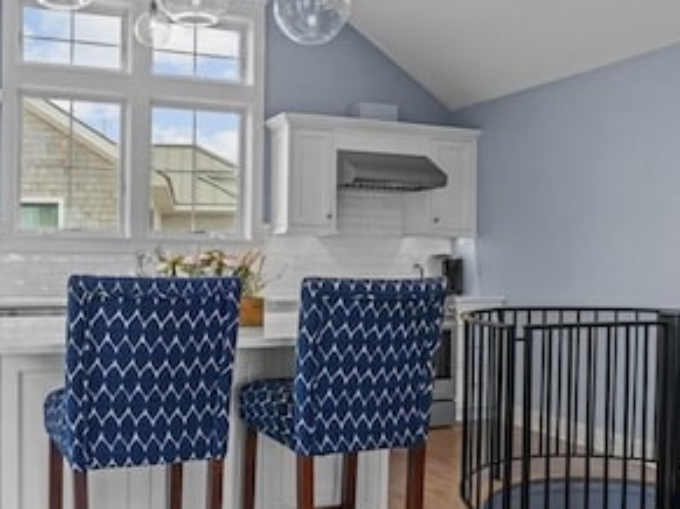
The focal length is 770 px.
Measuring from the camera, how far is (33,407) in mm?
2553

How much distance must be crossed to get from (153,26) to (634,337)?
336cm

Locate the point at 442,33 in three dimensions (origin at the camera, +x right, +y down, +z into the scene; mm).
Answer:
(710, -1601, 5843)

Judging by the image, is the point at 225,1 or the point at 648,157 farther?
the point at 648,157

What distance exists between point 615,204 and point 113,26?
142 inches

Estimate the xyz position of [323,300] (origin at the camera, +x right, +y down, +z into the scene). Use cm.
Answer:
(-6, 14, 239)

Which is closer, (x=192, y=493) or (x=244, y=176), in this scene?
(x=192, y=493)

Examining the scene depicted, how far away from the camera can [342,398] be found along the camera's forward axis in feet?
8.05

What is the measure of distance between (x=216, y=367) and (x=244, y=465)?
702 mm

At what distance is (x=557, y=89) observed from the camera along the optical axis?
5771mm

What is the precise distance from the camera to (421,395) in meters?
2.61

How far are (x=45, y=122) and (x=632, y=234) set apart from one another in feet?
12.8

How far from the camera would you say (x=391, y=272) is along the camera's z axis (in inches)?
252

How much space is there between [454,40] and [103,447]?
178 inches

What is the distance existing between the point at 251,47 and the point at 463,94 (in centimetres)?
178

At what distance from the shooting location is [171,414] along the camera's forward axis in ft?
7.35

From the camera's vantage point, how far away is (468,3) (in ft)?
17.8

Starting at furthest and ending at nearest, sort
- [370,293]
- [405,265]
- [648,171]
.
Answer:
1. [405,265]
2. [648,171]
3. [370,293]

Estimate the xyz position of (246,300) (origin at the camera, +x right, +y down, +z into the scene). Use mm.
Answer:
(-386, 185, 3099)

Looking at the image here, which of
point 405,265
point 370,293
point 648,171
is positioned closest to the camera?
point 370,293

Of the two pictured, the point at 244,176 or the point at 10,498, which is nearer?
the point at 10,498

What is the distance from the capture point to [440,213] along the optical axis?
640 cm

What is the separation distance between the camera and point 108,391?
7.03ft
